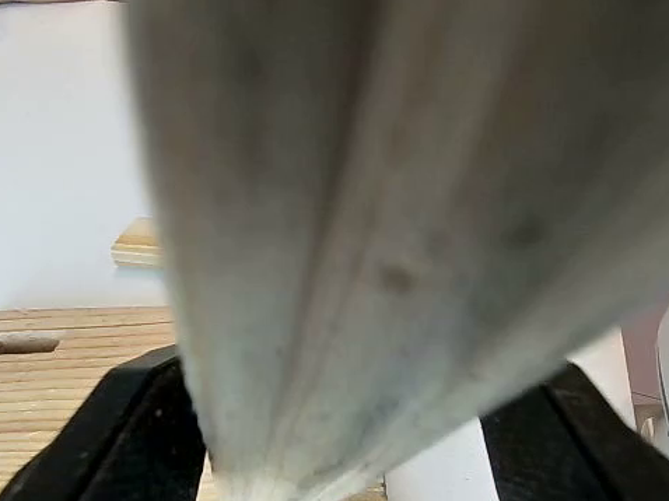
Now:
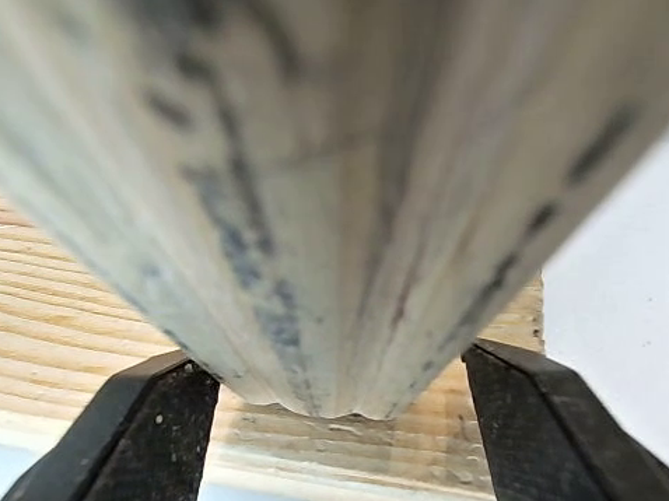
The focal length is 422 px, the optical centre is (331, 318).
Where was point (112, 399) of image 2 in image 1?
on the gripper
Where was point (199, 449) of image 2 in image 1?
on the gripper
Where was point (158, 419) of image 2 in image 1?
on the gripper
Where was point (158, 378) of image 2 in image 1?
on the gripper
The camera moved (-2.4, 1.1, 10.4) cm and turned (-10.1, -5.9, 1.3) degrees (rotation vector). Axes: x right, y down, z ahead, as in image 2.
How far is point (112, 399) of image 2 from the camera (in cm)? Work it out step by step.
In image 1: it moves with the camera, so can't triangulate
Estimated depth ≈ 6.7 cm
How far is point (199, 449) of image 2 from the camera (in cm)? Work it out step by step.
In image 1: it moves with the camera, so can't triangulate
Estimated depth ≈ 8.5 cm
